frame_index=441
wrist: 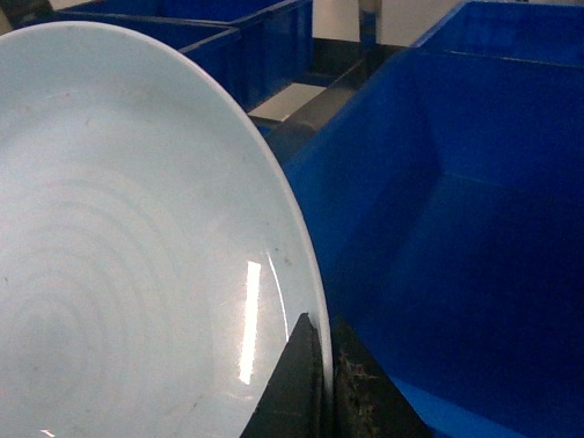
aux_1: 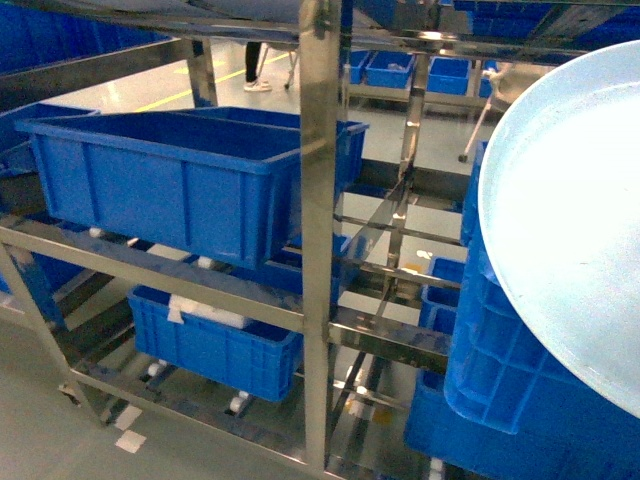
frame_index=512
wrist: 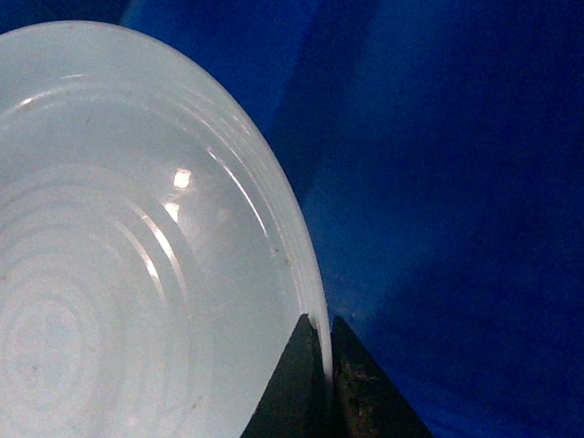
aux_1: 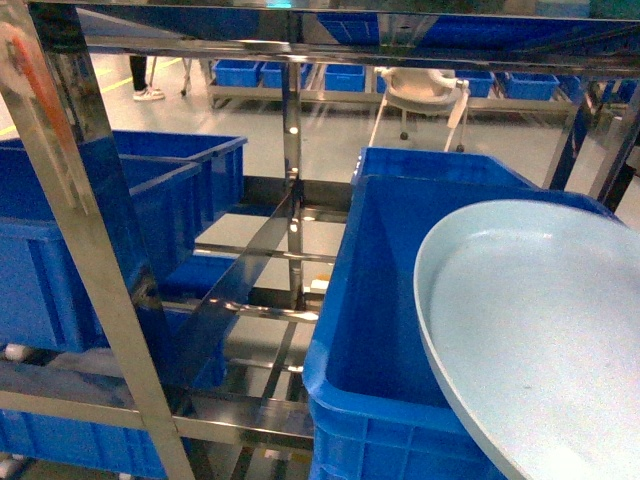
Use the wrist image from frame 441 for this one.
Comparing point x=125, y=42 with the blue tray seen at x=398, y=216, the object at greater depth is the blue tray seen at x=398, y=216.
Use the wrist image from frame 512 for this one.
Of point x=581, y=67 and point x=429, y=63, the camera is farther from point x=429, y=63.
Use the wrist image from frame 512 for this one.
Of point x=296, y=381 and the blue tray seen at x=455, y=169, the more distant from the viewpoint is the blue tray seen at x=455, y=169.
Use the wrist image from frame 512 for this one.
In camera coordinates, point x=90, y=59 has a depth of 12.7 centimeters.
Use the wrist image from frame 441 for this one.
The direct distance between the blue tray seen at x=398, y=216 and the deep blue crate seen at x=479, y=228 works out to 9.4 centimeters.
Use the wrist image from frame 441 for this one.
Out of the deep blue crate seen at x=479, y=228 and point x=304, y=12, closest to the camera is the deep blue crate seen at x=479, y=228.
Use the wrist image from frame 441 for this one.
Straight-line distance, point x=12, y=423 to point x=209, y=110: 10.6 centimeters.
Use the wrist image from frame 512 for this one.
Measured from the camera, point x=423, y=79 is 38.7 centimeters away.
